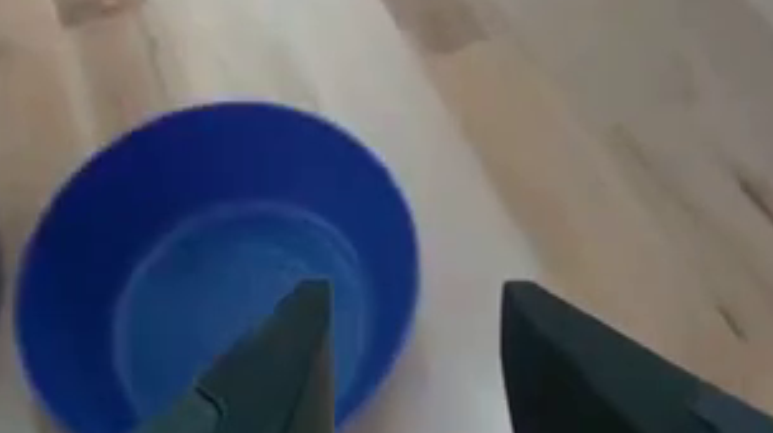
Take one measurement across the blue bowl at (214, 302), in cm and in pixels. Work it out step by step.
True size ≈ 12.1 cm
Opposite edges: (18, 289), (417, 253)
Size in the image = sqrt((417 - 18)^2 + (289 - 253)^2) = 401 px
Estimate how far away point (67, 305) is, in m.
0.260
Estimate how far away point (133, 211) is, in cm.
28.2
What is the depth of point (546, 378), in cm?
8.7
